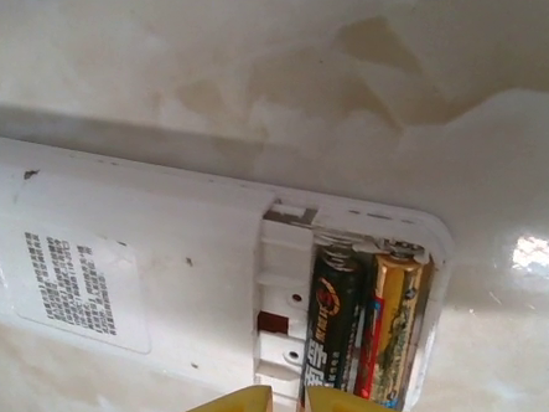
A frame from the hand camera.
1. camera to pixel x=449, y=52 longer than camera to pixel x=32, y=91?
No.
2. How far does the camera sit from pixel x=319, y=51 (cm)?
9.0 centimeters.
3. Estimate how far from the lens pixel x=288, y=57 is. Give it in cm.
9.2 centimeters.
